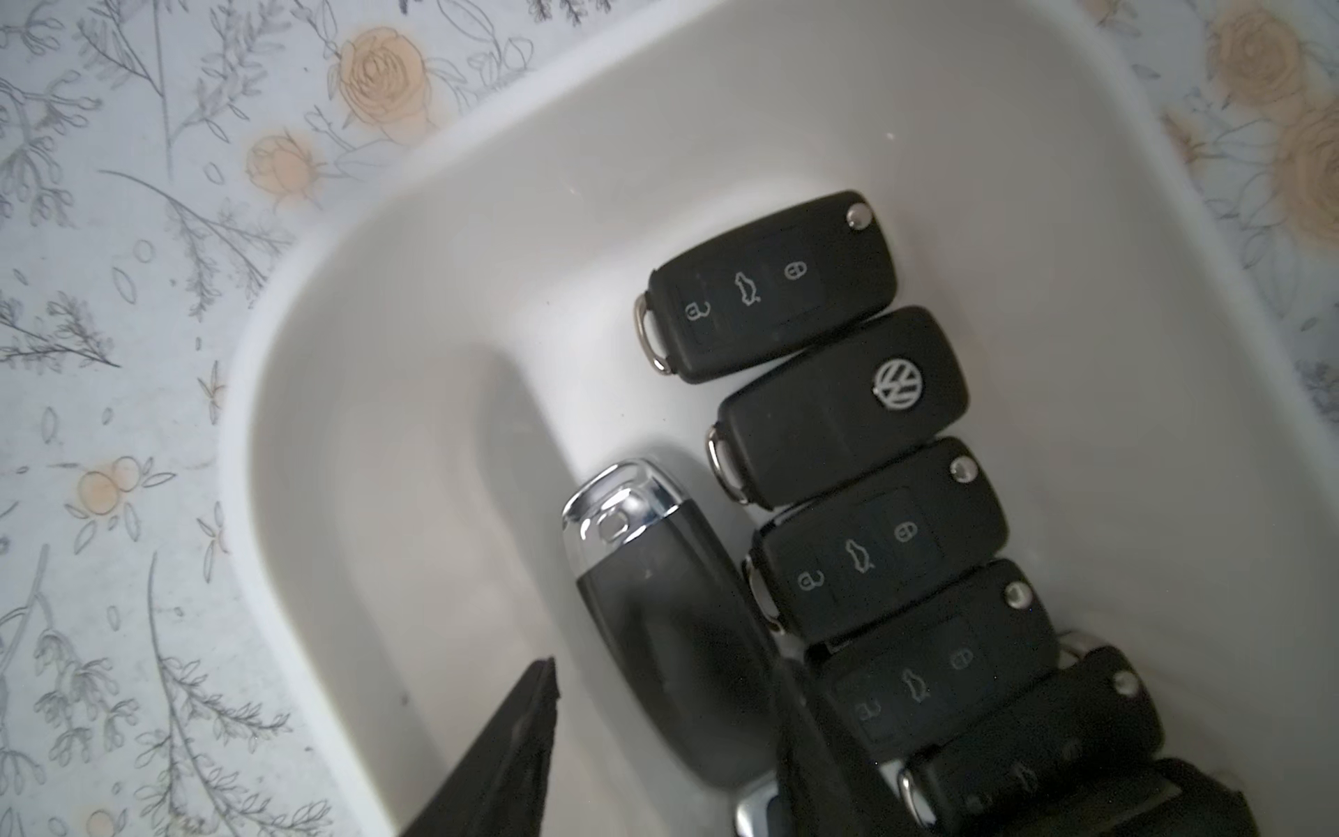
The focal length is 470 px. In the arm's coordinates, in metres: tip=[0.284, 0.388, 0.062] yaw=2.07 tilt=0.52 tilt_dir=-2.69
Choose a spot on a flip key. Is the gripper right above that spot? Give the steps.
Flip key: pixel (876, 545)
Spot straight below the gripper: (662, 631)
Offset right in the image: about 0.056 m
Offset up in the image: about 0.022 m
Image right, in the arm's axes = (cos(yaw), sin(yaw)) = (cos(2.07), sin(2.07)) = (-0.479, 0.878)
Image up, in the arm's axes = (-sin(yaw), cos(yaw)) = (-0.878, -0.479)
Move = offset right * image right + offset up * image up = 0.056 * (-0.479, 0.878) + 0.022 * (-0.878, -0.479) = (-0.046, 0.039) m
Goal = tip + move = (0.284, 0.388) + (-0.046, 0.039) = (0.238, 0.427) m
Distance to move = sqrt((-0.046)^2 + 0.039^2) = 0.060 m
Lined up (within 0.02 m)? 0.060 >= 0.02, so no
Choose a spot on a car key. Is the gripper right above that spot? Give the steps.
Car key: pixel (792, 277)
Spot straight below the gripper: (662, 631)
Offset right in the image: about 0.034 m
Offset up in the image: about 0.087 m
Image right, in the arm's axes = (cos(yaw), sin(yaw)) = (cos(2.07), sin(2.07)) = (-0.479, 0.878)
Image up, in the arm's axes = (-sin(yaw), cos(yaw)) = (-0.878, -0.479)
Move = offset right * image right + offset up * image up = 0.034 * (-0.479, 0.878) + 0.087 * (-0.878, -0.479) = (-0.093, -0.012) m
Goal = tip + move = (0.284, 0.388) + (-0.093, -0.012) = (0.191, 0.376) m
Distance to move = sqrt((-0.093)^2 + (-0.012)^2) = 0.094 m
Lined up (within 0.02 m)? 0.094 >= 0.02, so no
